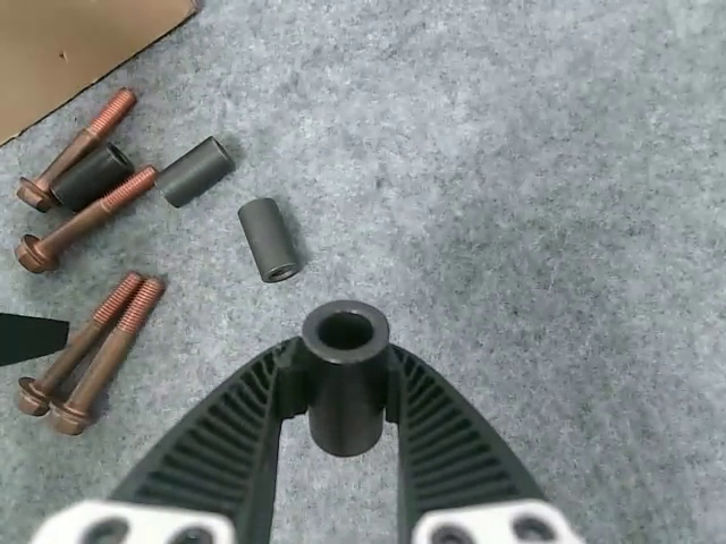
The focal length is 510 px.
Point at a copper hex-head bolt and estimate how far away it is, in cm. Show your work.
Position in the image: (34, 193)
Edge pixels: (26, 203), (132, 107)
Size in the image = sqrt((132 - 26)^2 + (203 - 107)^2) = 143 px
Real size: about 7.0 cm
Distance from the camera = focal length * real size / size in the image = 510 * 7.0 / 143 = 25.0 cm
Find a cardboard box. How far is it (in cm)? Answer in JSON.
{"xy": [59, 44], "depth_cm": 24.2}
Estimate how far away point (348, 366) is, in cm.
10.9
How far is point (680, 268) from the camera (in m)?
0.205
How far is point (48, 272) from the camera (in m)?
0.252
